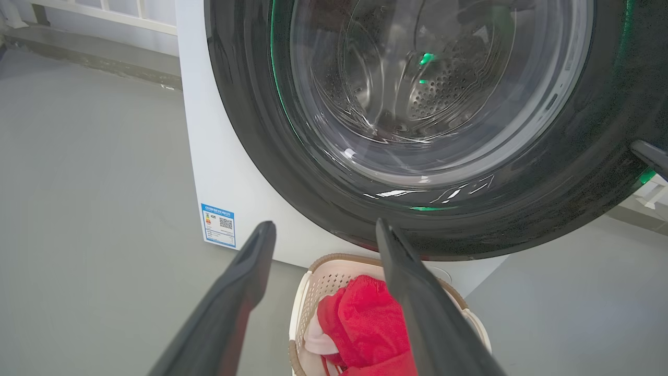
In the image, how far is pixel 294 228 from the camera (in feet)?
1.56

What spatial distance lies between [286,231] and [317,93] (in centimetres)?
26.4

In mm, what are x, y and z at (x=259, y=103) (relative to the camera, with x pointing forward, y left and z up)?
(318, 91, 98)

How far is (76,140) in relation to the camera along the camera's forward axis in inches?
27.86

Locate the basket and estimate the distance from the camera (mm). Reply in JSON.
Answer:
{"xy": [323, 282], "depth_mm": 449}

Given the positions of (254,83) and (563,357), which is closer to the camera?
(254,83)

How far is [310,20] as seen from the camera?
29.0 cm

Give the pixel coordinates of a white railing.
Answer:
(105, 10)

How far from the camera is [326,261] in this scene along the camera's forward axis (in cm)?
43.6

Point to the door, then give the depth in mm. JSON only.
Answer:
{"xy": [323, 156], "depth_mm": 357}

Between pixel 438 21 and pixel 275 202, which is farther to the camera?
pixel 275 202

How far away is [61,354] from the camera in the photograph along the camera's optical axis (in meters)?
0.35

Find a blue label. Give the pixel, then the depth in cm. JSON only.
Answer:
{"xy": [218, 224], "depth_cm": 49.9}

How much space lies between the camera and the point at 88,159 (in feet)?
2.20

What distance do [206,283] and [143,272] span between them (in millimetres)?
123

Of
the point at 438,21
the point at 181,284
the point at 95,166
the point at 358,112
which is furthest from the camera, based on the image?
the point at 95,166

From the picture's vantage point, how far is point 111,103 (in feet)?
2.82

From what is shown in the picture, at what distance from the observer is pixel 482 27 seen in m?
0.27

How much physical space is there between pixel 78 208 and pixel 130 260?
208 millimetres

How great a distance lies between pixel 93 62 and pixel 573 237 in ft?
6.48

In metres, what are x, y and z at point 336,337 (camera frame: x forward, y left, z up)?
(0.409, -0.008, -0.253)
